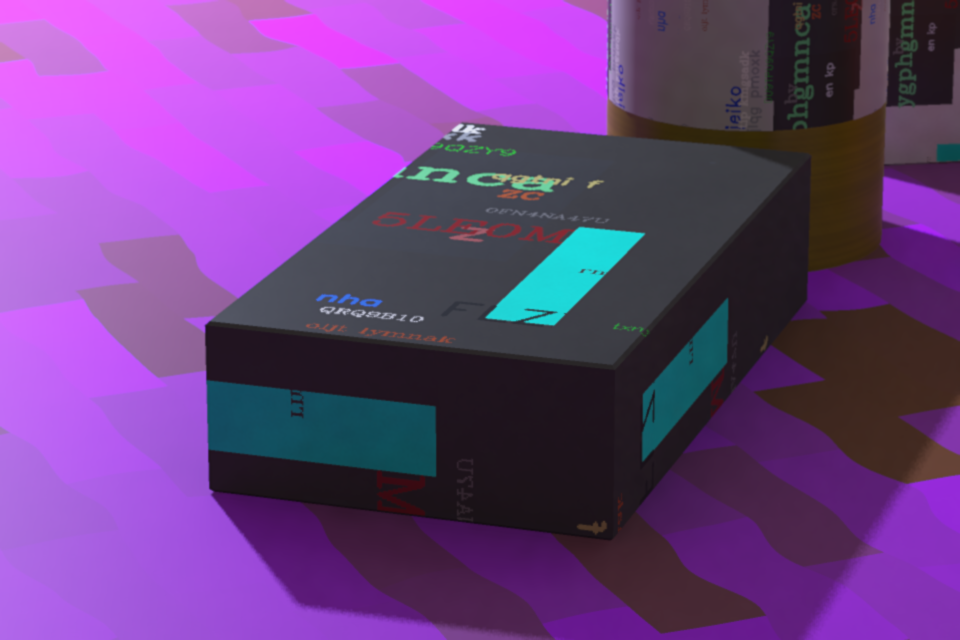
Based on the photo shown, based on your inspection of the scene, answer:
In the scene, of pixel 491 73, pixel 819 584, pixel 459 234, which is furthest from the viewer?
pixel 491 73

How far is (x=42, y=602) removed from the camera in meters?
0.79

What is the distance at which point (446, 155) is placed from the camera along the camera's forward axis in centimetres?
96.3

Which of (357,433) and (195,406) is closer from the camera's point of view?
(357,433)

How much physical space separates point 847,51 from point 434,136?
0.589ft

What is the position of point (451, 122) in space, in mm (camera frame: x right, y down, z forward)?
(-9, -60, 1145)

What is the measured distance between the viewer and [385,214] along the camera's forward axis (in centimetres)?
91.4

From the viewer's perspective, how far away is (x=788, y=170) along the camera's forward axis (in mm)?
950

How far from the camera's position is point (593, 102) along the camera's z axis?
45.92 inches

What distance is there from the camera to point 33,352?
941 millimetres

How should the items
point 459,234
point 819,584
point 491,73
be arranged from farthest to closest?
point 491,73 > point 459,234 > point 819,584

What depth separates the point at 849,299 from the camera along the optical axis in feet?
3.22

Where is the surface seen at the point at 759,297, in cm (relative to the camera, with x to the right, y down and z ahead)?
(6.9, -0.6, 92.7)

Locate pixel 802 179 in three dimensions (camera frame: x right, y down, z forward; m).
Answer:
(0.082, -0.036, 0.959)

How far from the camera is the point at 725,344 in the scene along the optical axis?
899 mm

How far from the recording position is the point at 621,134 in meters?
1.01

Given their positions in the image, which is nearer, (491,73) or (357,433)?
(357,433)

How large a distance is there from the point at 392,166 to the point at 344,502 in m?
0.27

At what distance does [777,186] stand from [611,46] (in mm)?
93

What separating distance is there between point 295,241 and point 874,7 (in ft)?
0.56

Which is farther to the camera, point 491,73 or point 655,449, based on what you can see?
point 491,73

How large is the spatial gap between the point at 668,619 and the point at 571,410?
0.06 meters

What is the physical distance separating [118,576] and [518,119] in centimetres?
37.5
